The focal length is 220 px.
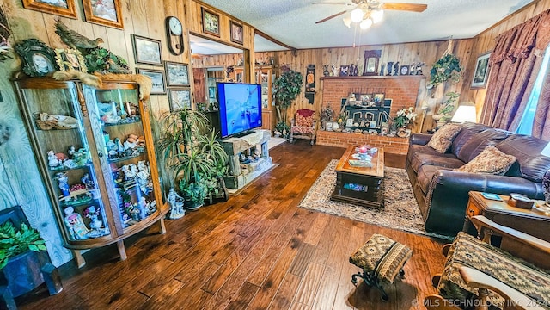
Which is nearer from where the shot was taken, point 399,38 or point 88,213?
point 88,213

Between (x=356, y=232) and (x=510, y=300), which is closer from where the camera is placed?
(x=510, y=300)

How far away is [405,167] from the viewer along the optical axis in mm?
4012

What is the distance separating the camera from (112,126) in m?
1.82

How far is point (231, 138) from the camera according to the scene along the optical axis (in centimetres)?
316

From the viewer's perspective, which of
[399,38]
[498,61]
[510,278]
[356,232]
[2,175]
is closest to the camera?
[510,278]

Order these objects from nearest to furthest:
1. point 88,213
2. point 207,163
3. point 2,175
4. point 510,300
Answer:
point 510,300 → point 2,175 → point 88,213 → point 207,163

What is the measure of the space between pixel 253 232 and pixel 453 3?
3537 mm

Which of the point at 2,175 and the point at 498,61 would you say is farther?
the point at 498,61

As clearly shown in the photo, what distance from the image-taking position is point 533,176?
180 cm

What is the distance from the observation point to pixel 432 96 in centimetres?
479

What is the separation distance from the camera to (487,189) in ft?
5.97

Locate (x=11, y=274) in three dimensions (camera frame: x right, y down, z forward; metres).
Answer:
(-1.71, 0.77, 1.41)

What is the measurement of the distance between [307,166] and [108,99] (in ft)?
10.1

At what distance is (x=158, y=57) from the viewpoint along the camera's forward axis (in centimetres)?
231

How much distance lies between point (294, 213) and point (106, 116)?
78.9 inches

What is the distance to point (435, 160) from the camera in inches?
113

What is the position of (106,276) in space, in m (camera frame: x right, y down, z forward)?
(-1.27, 0.92, 1.64)

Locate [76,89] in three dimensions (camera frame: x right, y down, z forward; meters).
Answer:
(-1.34, -0.44, 1.47)

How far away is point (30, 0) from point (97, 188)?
1.33m

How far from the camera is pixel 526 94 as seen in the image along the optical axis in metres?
2.51

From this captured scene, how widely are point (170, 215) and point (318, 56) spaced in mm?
5193

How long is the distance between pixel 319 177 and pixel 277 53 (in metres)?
4.19
